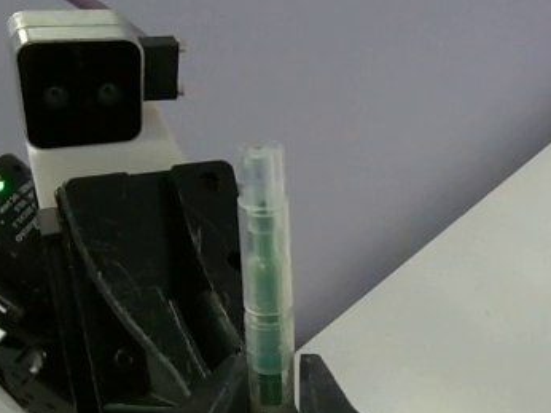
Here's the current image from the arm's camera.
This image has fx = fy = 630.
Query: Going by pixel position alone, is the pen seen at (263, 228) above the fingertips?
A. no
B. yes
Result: B. yes
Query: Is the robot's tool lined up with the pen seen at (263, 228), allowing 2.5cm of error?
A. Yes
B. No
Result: B. No
